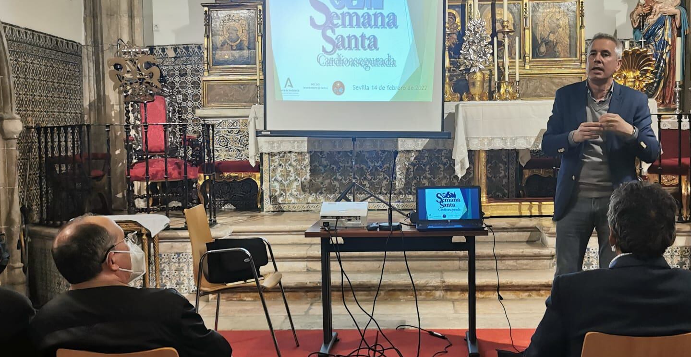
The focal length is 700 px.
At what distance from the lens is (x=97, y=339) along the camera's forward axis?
1890 millimetres

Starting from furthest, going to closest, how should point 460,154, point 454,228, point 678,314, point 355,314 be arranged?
point 460,154
point 355,314
point 454,228
point 678,314

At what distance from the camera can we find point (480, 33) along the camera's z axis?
22.2ft

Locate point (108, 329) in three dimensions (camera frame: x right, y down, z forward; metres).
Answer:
(-0.63, 0.40, 1.90)

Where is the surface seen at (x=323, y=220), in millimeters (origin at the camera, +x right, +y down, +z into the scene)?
(-112, 219, 3696)

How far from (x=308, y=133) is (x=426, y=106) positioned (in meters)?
0.89

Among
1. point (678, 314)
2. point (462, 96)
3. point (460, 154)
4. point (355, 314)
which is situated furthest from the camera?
point (462, 96)

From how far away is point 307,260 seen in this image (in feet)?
18.5

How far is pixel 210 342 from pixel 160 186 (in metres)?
5.91

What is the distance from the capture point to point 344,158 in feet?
24.3

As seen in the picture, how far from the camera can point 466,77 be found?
7.39 meters

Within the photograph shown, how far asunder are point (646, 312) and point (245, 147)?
6.76 meters

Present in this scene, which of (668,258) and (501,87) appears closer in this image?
(668,258)

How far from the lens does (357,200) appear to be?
7.53 metres

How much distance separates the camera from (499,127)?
596cm

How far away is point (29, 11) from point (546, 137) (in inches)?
211

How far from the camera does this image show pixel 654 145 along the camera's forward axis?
3.23 metres

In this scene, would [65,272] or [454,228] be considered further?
[454,228]

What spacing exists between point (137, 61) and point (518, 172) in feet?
12.9

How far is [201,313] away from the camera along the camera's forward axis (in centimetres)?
506

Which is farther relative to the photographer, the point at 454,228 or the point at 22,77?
the point at 22,77

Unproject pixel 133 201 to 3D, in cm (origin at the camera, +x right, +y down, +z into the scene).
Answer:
(-200, 22, 679)

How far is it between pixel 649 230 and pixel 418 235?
185 cm
